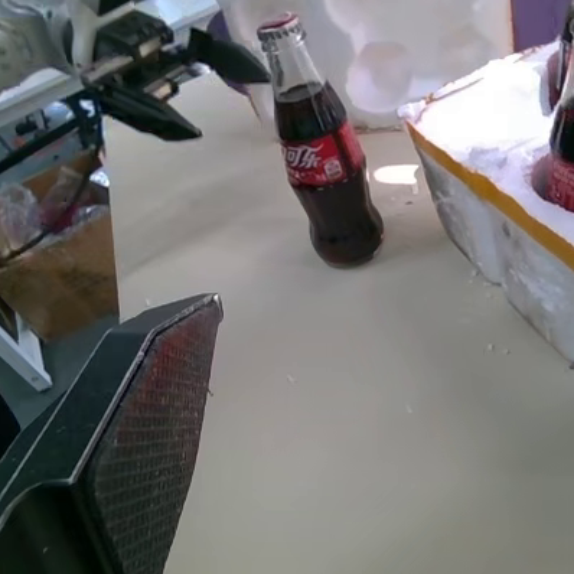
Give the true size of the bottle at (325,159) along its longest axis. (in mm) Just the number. 173
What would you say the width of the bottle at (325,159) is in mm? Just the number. 47
